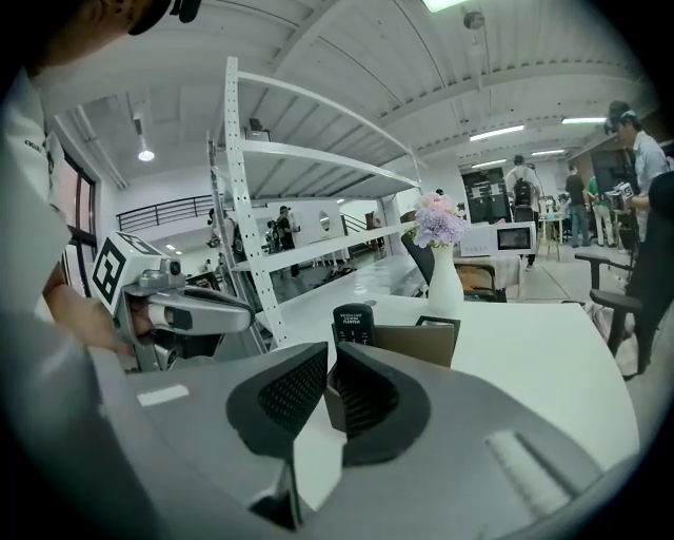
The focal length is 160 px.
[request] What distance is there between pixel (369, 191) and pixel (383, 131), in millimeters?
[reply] 596
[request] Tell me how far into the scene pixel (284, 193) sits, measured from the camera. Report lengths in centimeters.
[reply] 110.8
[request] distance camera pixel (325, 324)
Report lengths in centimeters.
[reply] 54.5
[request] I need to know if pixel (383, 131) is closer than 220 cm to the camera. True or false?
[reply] true
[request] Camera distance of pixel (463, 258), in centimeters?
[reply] 111.1
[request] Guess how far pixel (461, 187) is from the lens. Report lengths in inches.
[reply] 142.8
